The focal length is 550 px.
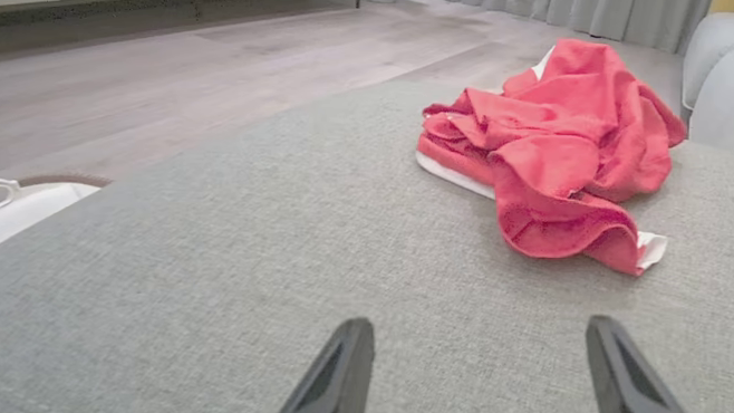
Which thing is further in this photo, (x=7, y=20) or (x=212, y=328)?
(x=7, y=20)

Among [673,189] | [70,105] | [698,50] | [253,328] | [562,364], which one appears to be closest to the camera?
[562,364]

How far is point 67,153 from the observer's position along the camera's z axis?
50.14 inches

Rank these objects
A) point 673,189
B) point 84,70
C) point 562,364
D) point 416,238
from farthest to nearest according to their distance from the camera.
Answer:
point 84,70 > point 673,189 > point 416,238 > point 562,364

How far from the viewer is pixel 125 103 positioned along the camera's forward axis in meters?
1.551

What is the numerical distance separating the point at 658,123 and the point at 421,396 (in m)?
0.270

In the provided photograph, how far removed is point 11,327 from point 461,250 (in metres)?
0.192

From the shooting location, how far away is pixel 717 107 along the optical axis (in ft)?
3.618

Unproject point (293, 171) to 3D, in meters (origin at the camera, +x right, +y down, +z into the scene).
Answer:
(-0.041, -0.020, 0.342)

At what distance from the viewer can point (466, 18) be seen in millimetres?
3351

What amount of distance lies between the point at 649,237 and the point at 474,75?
6.547 ft

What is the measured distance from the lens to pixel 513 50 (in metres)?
2.701

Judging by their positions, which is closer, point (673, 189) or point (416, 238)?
point (416, 238)

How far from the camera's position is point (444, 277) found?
0.246 meters

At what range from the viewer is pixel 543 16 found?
12.134 feet

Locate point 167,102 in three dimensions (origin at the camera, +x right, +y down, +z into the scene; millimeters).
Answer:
(-502, -261, 1584)

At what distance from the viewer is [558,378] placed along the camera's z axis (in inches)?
7.69

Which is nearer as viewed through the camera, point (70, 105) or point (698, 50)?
point (70, 105)

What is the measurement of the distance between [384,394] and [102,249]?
15.7 centimetres

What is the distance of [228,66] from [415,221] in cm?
174.9

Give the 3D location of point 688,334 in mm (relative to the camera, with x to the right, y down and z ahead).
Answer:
(138, 54, 211)

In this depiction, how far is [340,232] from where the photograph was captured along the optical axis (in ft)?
0.917

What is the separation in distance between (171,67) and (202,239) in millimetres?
1696
